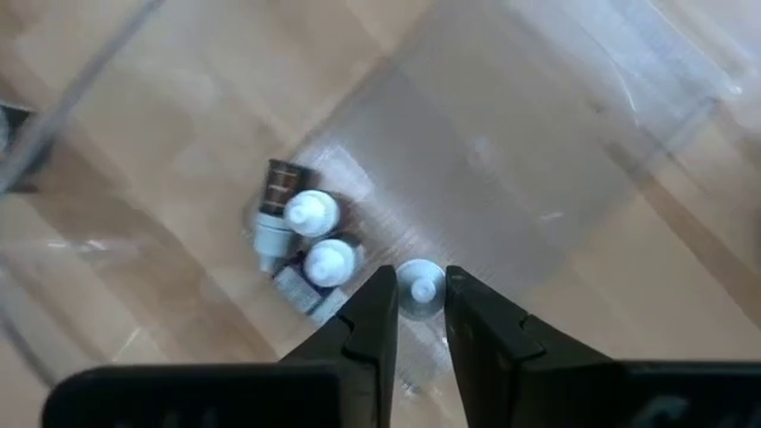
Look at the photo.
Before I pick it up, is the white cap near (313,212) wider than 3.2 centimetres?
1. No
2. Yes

1

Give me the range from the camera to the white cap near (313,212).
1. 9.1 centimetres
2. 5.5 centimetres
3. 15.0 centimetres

3

